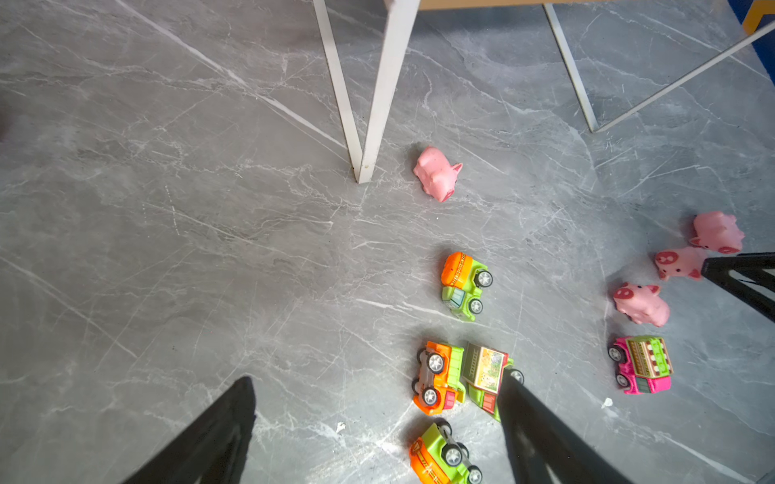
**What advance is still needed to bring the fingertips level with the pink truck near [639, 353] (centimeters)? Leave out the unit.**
10.8

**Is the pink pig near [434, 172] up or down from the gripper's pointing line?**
up

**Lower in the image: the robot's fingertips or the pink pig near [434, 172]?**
the robot's fingertips

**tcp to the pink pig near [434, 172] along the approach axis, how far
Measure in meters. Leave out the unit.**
0.172

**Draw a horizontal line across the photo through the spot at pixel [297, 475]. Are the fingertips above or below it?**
above

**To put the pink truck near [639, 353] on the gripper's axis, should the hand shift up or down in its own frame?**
down

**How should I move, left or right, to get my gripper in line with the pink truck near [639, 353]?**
right

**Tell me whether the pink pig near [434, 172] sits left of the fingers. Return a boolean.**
false

